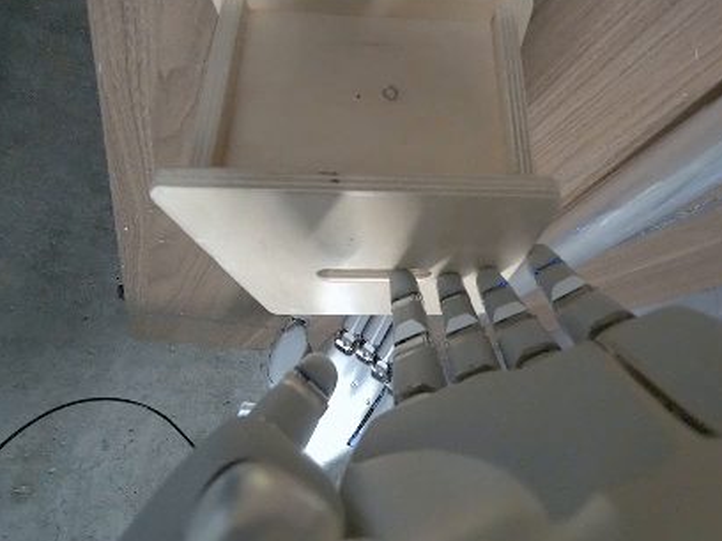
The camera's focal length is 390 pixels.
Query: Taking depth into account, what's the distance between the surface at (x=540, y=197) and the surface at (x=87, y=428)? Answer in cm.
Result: Estimated: 93.1 cm.
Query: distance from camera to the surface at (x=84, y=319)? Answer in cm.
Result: Estimated at 85.6 cm.
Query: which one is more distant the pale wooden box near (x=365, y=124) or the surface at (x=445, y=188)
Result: Looks like the pale wooden box near (x=365, y=124).
